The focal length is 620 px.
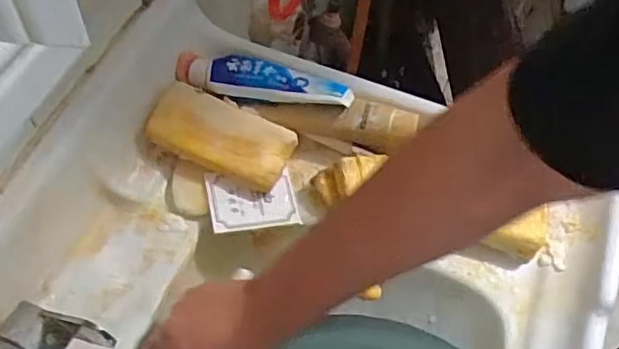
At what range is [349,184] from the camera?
55.2 cm

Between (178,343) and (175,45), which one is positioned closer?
(178,343)

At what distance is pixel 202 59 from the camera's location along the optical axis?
1.996 ft

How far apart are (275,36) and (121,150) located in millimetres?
217

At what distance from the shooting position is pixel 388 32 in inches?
66.42

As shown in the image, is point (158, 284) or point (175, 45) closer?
point (158, 284)

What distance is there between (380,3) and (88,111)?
1.25m

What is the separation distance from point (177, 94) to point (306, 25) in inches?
6.88

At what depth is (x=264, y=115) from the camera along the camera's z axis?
58.7cm

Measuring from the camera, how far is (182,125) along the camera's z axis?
554 millimetres

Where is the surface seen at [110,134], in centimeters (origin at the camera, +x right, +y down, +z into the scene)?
(-17.2, -3.4, 53.2)

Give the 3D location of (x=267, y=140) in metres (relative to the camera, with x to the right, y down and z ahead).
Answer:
(-0.039, -0.031, 0.565)

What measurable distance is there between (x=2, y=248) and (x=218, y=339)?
17.5 cm

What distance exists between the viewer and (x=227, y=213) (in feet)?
1.80

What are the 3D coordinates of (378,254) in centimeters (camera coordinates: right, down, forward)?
(4.7, 5.3, 41.4)

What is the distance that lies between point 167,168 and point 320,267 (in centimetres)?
21.9

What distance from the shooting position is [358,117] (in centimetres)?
56.9

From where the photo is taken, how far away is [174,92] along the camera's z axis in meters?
0.56

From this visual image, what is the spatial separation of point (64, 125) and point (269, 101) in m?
0.18

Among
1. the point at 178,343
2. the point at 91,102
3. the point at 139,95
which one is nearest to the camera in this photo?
the point at 178,343

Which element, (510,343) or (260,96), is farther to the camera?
(260,96)

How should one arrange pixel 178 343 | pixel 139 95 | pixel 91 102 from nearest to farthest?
pixel 178 343 < pixel 91 102 < pixel 139 95

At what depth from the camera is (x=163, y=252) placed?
0.54 m
